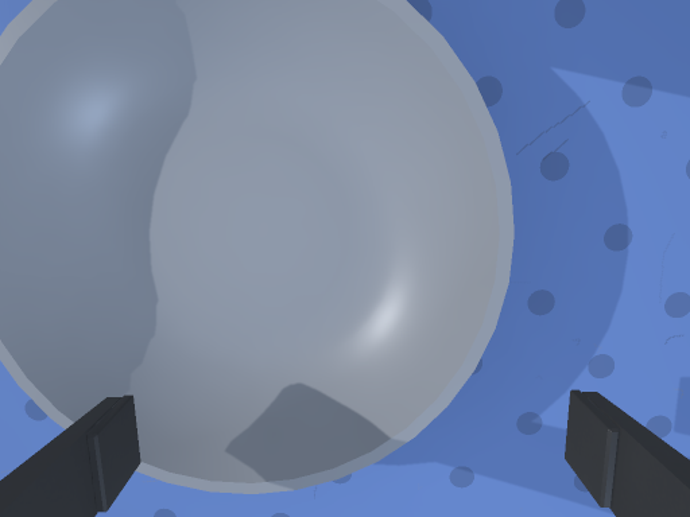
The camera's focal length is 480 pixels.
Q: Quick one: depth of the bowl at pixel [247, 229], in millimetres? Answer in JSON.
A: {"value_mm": 123}
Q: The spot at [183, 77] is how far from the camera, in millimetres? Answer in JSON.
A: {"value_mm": 112}
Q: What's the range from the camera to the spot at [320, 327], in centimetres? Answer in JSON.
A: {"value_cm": 12.8}
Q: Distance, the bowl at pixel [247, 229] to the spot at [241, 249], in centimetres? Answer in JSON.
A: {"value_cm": 0.6}
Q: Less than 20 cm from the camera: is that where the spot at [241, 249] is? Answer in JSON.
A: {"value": true}
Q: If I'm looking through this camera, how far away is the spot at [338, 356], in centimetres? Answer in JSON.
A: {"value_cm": 12.5}
